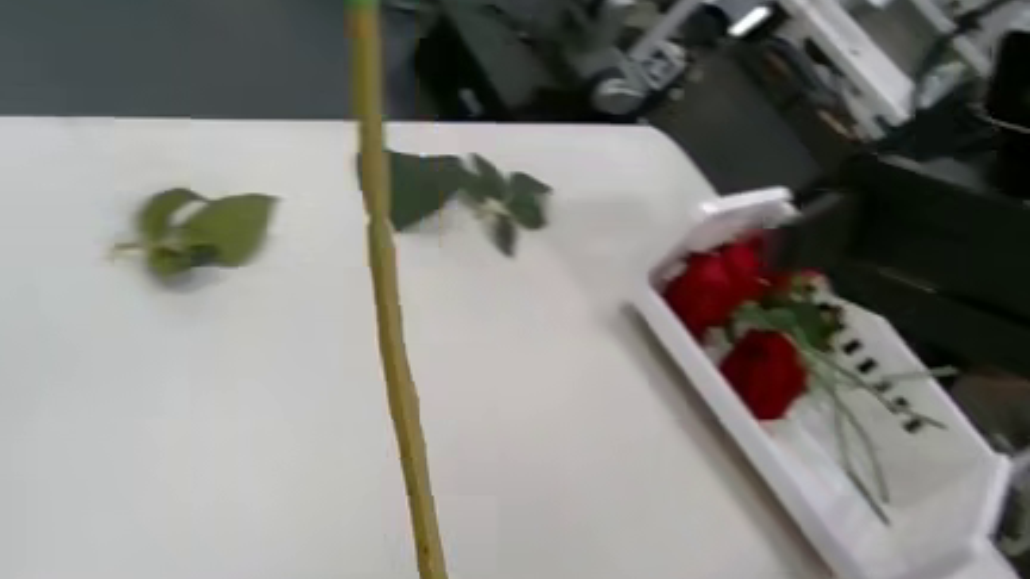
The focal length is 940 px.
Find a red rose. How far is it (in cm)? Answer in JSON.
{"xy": [768, 375], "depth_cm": 82.8}
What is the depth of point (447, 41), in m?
2.62
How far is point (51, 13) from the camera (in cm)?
190.6
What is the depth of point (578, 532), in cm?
63.5
